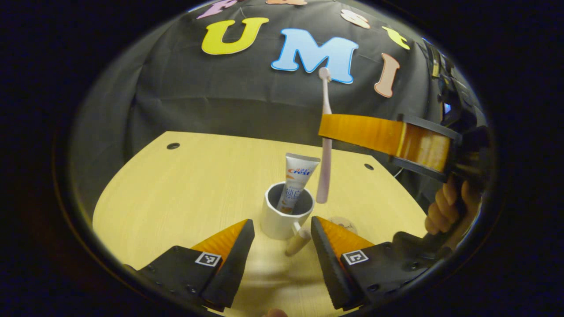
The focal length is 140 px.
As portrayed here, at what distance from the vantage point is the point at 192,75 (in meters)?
0.438

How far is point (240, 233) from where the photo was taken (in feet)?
0.372

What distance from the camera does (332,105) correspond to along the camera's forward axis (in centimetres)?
59.7

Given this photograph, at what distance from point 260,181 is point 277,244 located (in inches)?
8.20

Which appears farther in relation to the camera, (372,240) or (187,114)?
(187,114)

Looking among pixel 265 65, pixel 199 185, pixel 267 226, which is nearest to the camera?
pixel 267 226

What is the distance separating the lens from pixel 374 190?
472 millimetres

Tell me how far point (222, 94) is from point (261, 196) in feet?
1.716

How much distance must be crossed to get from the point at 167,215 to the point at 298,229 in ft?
0.926

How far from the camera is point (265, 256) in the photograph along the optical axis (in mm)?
210

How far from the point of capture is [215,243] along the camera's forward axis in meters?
0.088

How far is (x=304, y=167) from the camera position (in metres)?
0.195

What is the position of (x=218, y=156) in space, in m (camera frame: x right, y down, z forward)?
(-0.222, -0.029, 0.464)

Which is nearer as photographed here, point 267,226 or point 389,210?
point 267,226

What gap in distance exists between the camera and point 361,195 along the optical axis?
433mm

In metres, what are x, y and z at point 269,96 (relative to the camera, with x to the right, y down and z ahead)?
(-0.054, -0.331, 0.550)

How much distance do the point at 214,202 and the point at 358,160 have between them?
0.720 m

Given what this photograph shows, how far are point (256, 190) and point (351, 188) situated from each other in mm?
336

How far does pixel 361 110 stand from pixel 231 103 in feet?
2.112

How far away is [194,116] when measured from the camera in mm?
558

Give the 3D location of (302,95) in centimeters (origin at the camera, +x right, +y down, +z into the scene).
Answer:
(9.1, -34.1, 55.0)

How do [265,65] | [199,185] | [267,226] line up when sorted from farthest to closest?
[265,65]
[199,185]
[267,226]
